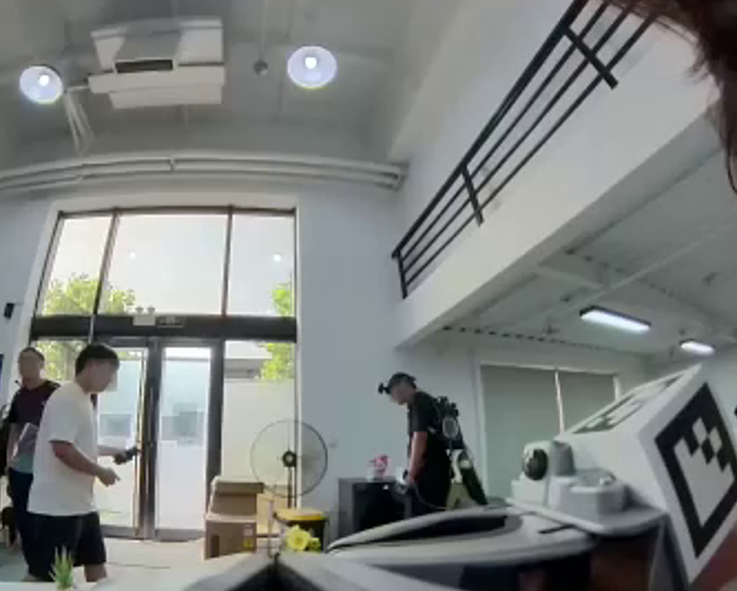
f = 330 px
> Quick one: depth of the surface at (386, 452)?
About 3.40 metres from the camera.
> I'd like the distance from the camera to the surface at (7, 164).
I'd estimate 3.11 metres.
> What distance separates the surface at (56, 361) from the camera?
Close to 2.82 metres.
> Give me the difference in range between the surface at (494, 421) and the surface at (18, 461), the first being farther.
Something like 2.99 metres.
